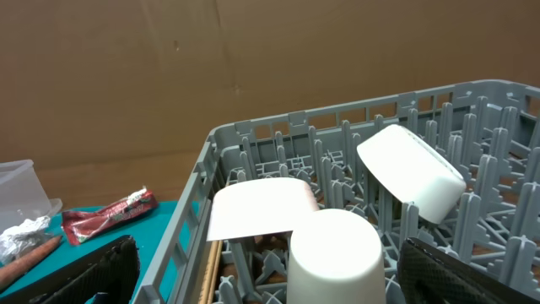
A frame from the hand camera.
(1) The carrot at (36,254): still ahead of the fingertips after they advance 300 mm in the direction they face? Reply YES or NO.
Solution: NO
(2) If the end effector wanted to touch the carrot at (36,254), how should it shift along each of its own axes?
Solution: left by 0.324 m, down by 0.218 m, forward by 0.210 m
